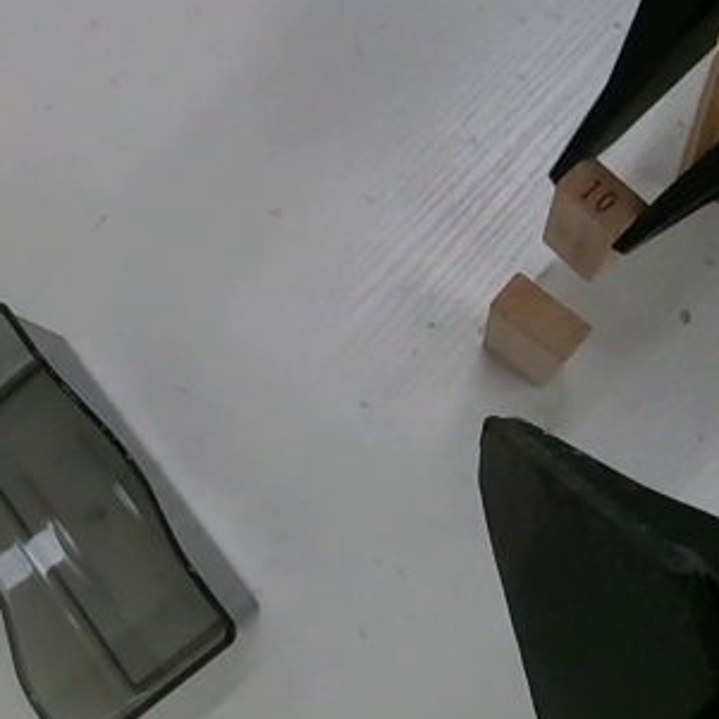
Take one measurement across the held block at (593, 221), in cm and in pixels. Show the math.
Real size ≈ 2.4 cm
Edges: (555, 190), (616, 240)
Size in pixels = √((616 − 555)² + (240 − 190)²) = 79 px
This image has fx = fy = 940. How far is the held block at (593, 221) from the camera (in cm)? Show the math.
Depth = focal length × real size / size in pixels = 940 × 2.4 / 79 = 28.6 cm
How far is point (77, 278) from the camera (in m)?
0.43
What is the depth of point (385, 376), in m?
0.39
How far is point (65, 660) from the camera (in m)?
0.38
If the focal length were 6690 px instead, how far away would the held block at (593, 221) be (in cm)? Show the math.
Depth = focal length × real size / size in pixels = 6690 × 2.4 / 79 = 203.2 cm
